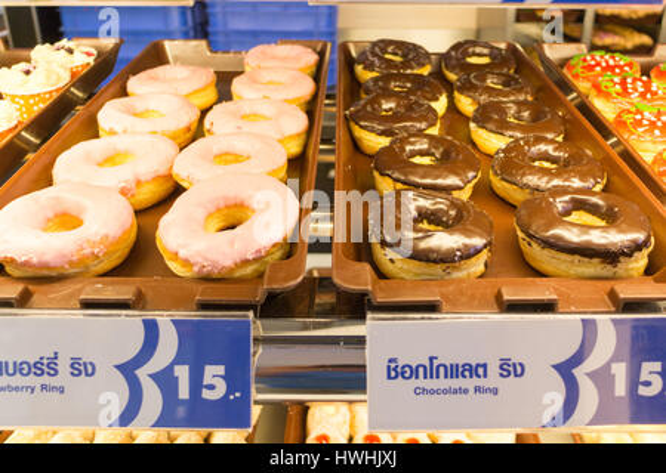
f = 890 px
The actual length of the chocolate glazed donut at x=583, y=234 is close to 0.08 m.
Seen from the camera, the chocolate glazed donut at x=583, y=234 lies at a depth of 0.53 m.
